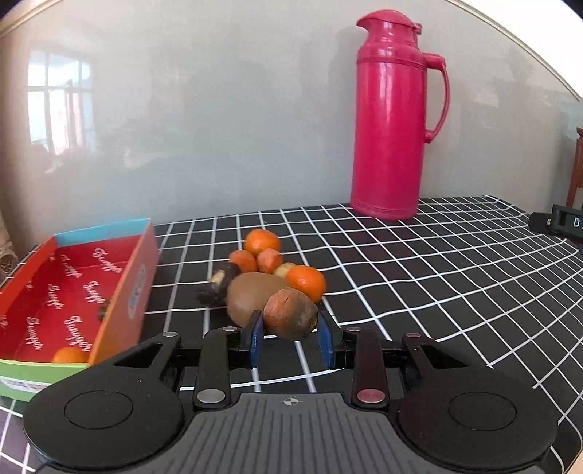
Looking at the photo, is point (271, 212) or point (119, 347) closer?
point (119, 347)

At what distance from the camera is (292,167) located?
505 mm

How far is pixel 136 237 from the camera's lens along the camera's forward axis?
0.322m

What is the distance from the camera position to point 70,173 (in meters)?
0.394

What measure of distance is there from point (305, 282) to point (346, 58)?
446 mm

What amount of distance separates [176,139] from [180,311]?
0.330 metres

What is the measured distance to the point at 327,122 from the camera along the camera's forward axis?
0.477 metres

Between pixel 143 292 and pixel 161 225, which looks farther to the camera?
pixel 161 225

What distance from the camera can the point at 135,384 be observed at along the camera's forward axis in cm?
5.8

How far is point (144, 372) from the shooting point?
2.57 inches

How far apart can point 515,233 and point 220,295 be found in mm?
558

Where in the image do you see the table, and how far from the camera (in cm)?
(437, 292), 27.7 cm

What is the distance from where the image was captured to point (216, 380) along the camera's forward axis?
68mm

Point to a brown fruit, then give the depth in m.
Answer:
[290, 317], 0.133 m

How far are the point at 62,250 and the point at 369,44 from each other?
580 mm

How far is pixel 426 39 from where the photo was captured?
414mm

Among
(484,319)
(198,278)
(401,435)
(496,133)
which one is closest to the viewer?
(401,435)

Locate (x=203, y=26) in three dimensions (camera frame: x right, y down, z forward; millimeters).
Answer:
(-154, -399, 341)

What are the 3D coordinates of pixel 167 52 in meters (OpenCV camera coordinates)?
(-0.219, -0.352, 0.349)
